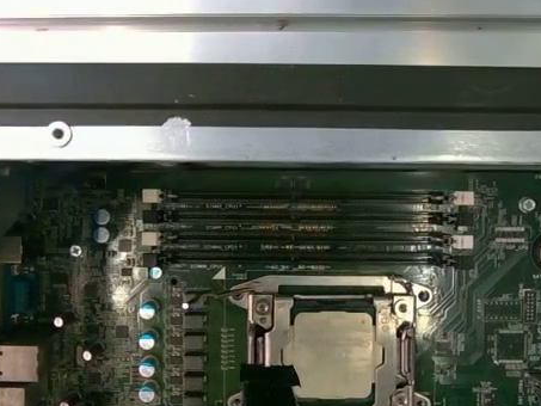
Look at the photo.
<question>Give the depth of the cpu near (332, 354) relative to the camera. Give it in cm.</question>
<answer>23.8</answer>
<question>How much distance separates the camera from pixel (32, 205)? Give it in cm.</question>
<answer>23.7</answer>
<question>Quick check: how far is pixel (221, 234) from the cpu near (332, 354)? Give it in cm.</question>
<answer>8.2</answer>
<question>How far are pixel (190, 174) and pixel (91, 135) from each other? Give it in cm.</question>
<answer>15.1</answer>
